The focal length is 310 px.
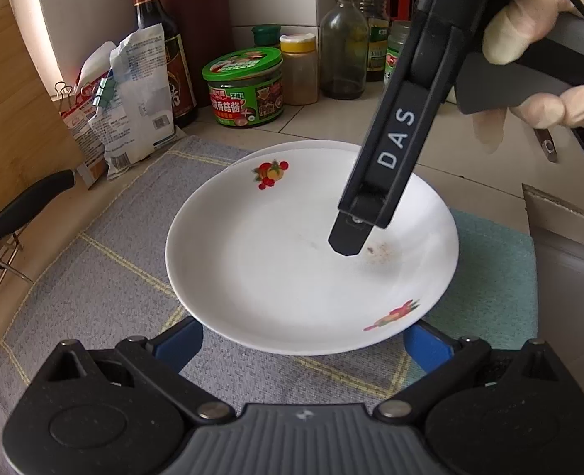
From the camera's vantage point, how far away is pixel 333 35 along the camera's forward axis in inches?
13.46

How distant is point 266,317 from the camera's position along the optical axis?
15.1 centimetres

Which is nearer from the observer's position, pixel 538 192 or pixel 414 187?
pixel 414 187

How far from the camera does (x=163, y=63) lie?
0.983ft

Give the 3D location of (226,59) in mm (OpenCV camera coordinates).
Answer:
(-89, -236, 356)

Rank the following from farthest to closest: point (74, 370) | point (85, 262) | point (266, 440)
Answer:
point (85, 262) → point (74, 370) → point (266, 440)

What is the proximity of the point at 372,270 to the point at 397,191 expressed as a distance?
0.08 metres

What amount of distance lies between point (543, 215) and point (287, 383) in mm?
358

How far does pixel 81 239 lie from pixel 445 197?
36.7 cm

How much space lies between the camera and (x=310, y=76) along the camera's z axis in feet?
1.24

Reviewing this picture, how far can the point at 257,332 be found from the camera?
0.14 meters

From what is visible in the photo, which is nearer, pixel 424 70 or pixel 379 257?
pixel 424 70

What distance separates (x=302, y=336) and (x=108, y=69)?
0.38 m

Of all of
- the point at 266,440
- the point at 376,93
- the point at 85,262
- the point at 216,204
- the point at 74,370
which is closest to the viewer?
the point at 266,440

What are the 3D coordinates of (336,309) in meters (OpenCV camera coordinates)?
(0.023, 0.037, 0.155)

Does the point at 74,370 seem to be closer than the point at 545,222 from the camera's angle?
Yes

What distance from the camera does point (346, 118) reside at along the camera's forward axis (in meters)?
0.38

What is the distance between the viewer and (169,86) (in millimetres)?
328

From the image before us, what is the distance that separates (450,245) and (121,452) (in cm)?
15.8

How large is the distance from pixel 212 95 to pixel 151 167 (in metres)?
0.12

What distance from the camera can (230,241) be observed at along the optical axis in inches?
7.46

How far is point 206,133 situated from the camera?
0.37 metres

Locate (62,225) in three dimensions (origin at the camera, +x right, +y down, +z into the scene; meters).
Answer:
(-0.267, -0.016, 0.286)
